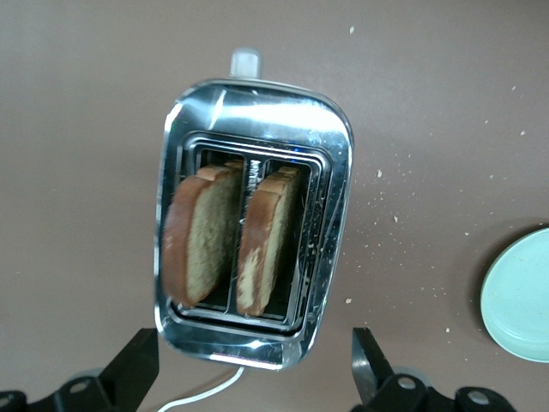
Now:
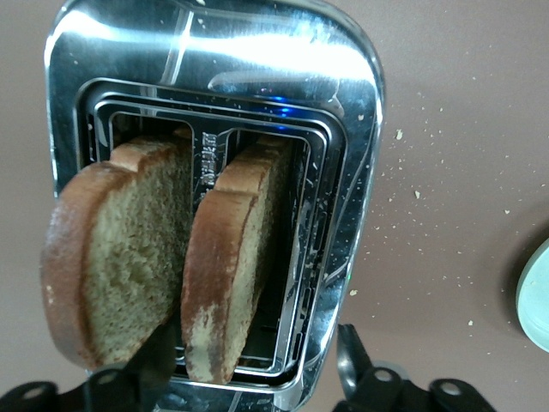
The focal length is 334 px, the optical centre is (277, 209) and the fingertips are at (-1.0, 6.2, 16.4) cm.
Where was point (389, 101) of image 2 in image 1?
[370, 150]
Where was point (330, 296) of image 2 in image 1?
[325, 265]
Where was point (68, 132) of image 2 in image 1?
[173, 159]
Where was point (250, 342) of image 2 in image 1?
[270, 306]
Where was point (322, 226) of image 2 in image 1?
[319, 219]
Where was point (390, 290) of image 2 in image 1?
[379, 299]
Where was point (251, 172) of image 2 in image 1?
[277, 183]
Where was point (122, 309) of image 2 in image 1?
[198, 263]
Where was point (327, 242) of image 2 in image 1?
[322, 229]
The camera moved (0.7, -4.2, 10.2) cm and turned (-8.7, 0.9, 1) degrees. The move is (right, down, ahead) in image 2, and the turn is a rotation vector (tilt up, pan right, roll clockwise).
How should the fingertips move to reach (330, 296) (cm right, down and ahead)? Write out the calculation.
In image 1: (325, 265)
Lens distortion: small
Without the rotation = (325, 265) rotated by (8.7, -0.9, -1) degrees = (320, 213)
Parallax in y = 213 - 296 = -83 px
Pixels from centre = 213 - 209 = 4 px
Depth = (focal length * move down - pixels from centre * move ahead) / parallax = (334 * (-4.2) - 4 * 10.2) / (-83) = (-1402.8 - 40.8) / (-83) = -1443.6 / (-83) = 17.4 cm
Right of the camera = (x - centre x) * depth / focal length = (330 - 277) * 17.4 / 334 = 2.8 cm
Down from the camera = (y - centre y) * depth / focal length = (296 - 209) * 17.4 / 334 = 4.5 cm
Offset = (right, down, depth) - fingertips = (2.8, 4.5, 17.4) - (-1.0, 6.2, 16.4) = (3.8, -1.7, 1.0) cm
Would closing now pinch that exact spot? maybe
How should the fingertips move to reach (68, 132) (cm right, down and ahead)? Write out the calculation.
In image 1: (173, 159)
Lens distortion: small
Without the rotation = (173, 159) rotated by (8.7, -0.9, -1) degrees = (162, 107)
Parallax in x = 162 - 68 = 94 px
Pixels from centre = 162 - 277 = -115 px
Depth = (focal length * move right - pixels from centre * move ahead) / parallax = (334 * 0.7 - (-115) * 10.2) / 94 = (233.8 - (-1173)) / 94 = 1406.8 / 94 = 15.0 cm
Right of the camera: about -9.6 cm
Down from the camera: about -3.5 cm
Offset = (right, down, depth) - fingertips = (-9.6, -3.5, 15.0) - (-1.0, 6.2, 16.4) = (-8.6, -9.7, -1.4) cm
Would closing now pinch that exact spot? no
